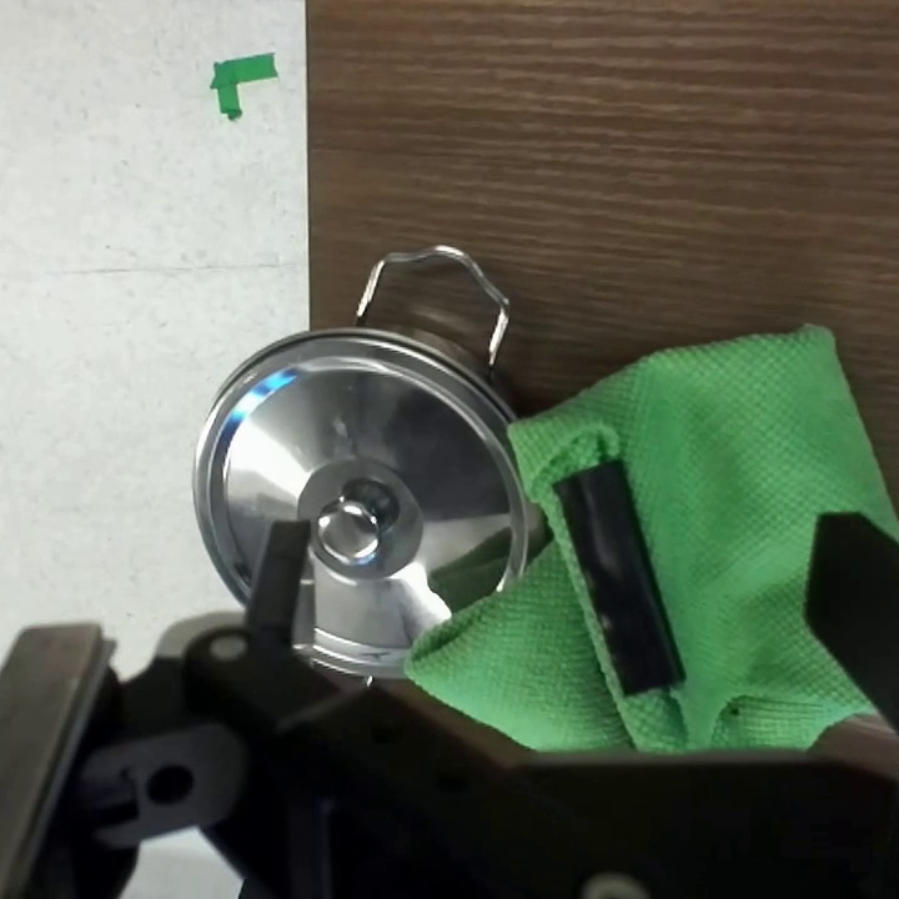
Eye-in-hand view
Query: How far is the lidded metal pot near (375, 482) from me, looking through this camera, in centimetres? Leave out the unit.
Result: 26.3
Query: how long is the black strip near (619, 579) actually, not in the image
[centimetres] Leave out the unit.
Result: 5.5
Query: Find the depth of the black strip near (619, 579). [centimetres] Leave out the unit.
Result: 21.3
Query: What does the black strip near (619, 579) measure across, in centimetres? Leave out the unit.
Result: 1.6
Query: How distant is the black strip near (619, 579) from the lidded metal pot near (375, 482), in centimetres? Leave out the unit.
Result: 8.0
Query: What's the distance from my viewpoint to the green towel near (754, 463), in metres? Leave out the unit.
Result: 0.209
